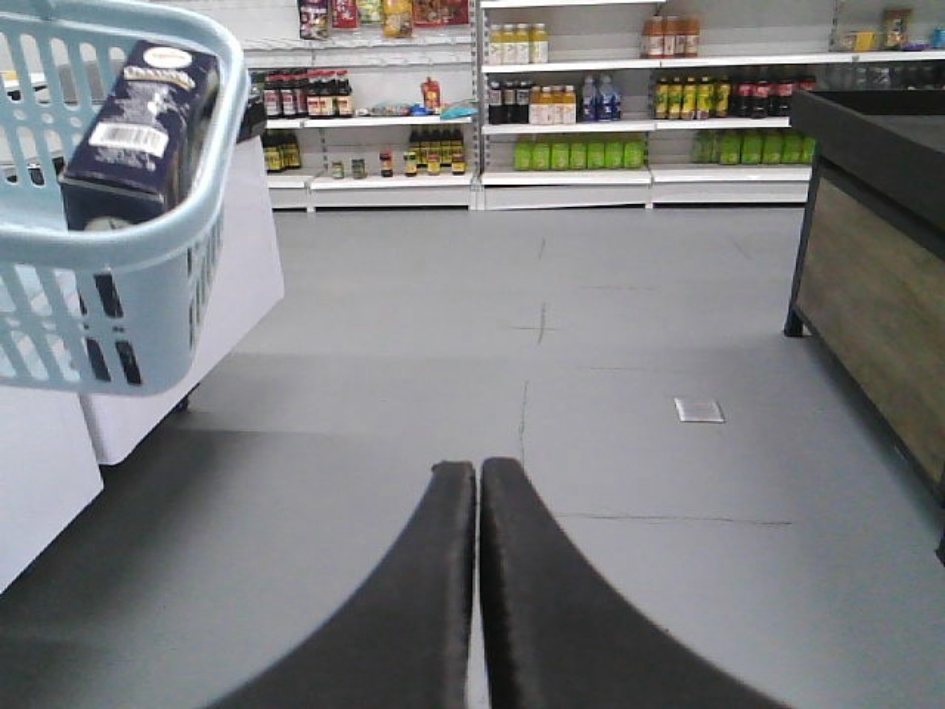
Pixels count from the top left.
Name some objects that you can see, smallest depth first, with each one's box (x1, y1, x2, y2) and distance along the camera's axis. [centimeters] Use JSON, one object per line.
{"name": "light blue plastic basket", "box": [0, 0, 248, 394], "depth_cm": 34.9}
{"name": "white display shelf", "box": [481, 120, 657, 136], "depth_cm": 378.6}
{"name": "green bottle", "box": [741, 130, 763, 165], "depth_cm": 384.3}
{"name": "green bottle", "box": [719, 130, 743, 165], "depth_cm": 385.7}
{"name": "white display shelf", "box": [480, 168, 651, 188], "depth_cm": 387.5}
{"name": "dark bottle", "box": [514, 80, 533, 124], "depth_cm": 389.3}
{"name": "dark bottle", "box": [487, 80, 505, 126], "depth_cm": 390.6}
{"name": "green bottle", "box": [623, 137, 645, 170], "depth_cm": 391.9}
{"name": "green bottle", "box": [588, 140, 605, 170], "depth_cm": 394.6}
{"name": "dark bottle", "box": [335, 69, 354, 118], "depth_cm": 394.7}
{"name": "green bottle", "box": [570, 139, 588, 170], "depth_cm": 395.0}
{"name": "green bottle", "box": [551, 139, 570, 171], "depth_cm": 395.7}
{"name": "green bottle", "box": [514, 139, 533, 171], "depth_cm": 398.4}
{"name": "green bottle", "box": [532, 140, 551, 171], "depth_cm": 399.5}
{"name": "white display shelf", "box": [310, 173, 472, 192], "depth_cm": 402.7}

